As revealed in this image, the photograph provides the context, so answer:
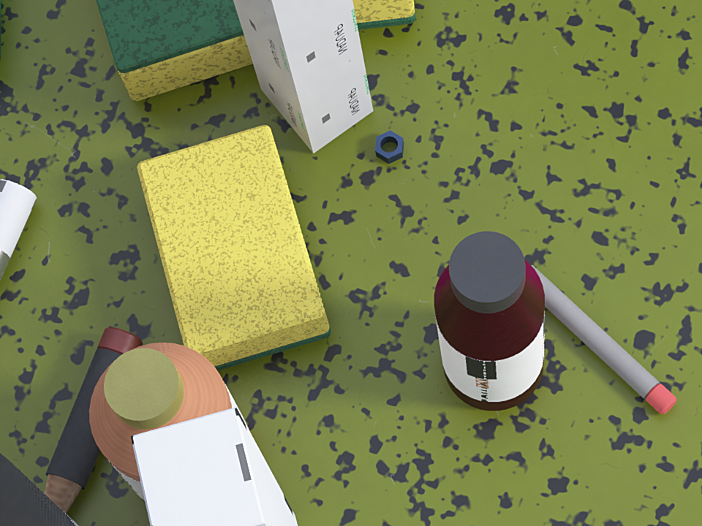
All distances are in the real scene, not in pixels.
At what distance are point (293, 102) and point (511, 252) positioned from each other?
16.6 cm

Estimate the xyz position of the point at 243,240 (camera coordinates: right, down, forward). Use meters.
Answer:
(-0.049, -0.010, 0.840)

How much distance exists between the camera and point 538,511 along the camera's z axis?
0.817 metres

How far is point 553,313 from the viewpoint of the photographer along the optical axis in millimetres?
842

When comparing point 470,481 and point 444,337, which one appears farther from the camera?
point 470,481

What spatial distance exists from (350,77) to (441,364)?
0.138 m

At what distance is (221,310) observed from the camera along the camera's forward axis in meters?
0.829

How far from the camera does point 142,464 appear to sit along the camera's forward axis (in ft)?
2.153

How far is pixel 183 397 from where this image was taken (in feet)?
2.434

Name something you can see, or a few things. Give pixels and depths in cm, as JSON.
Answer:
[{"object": "nut", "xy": [389, 139], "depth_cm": 88.3}, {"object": "pen", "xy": [606, 348], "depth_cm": 83.0}]

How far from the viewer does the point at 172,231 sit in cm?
84.5

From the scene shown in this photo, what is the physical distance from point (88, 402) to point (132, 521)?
0.057 meters

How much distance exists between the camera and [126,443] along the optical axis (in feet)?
2.447

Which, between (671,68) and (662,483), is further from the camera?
(671,68)

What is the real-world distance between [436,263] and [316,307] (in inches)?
2.71

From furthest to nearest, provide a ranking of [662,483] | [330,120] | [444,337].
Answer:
[330,120] → [662,483] → [444,337]

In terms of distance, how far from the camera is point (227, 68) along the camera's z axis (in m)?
0.902

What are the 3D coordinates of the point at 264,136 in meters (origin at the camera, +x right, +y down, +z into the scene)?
(-0.040, -0.059, 0.858)
